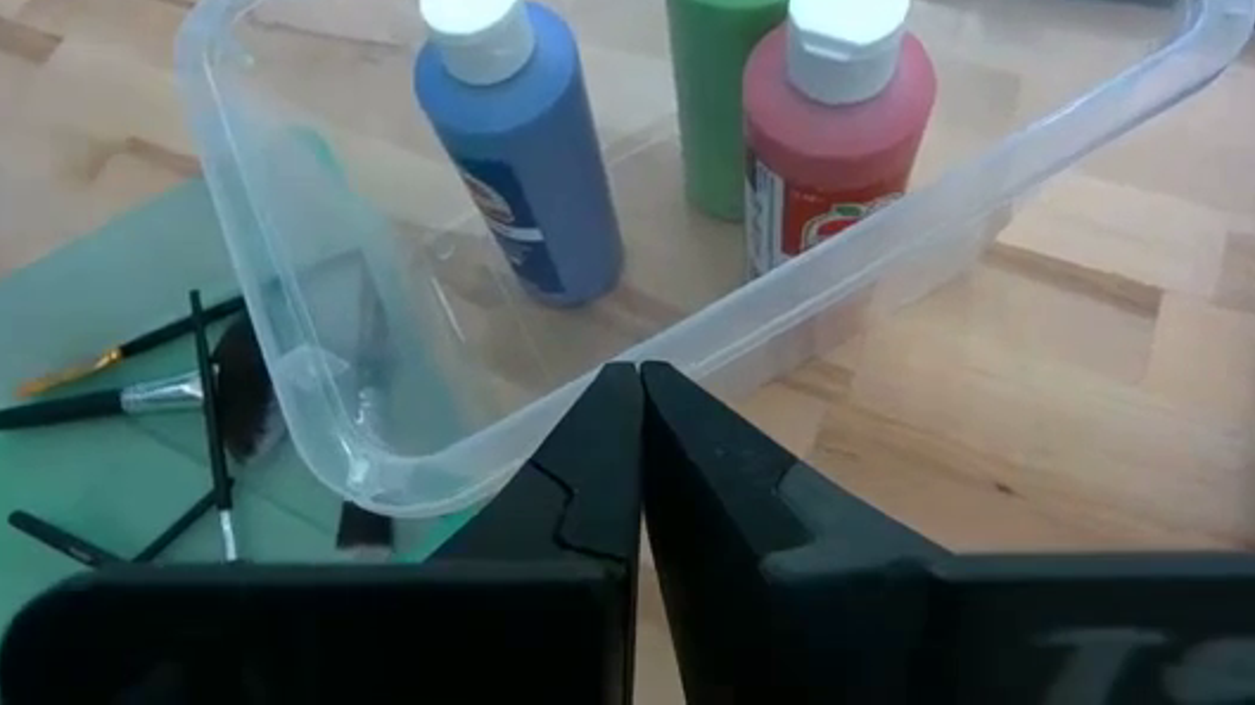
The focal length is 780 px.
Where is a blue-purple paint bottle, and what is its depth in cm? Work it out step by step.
Location: (499, 86)
Edge pixels: (460, 167), (587, 96)
Span in pixels = √((587 − 460)² + (167 − 96)²) = 145 px
Actual span ≈ 4.5 cm
Distance = focal length × actual span ÷ span in pixels = 780 × 4.5 ÷ 145 = 24.2 cm
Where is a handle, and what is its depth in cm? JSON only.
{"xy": [67, 409], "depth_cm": 35.4}
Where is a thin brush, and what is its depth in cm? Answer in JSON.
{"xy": [198, 324], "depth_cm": 36.0}
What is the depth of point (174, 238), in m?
0.396
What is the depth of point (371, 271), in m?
0.368
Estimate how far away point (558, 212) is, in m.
0.270
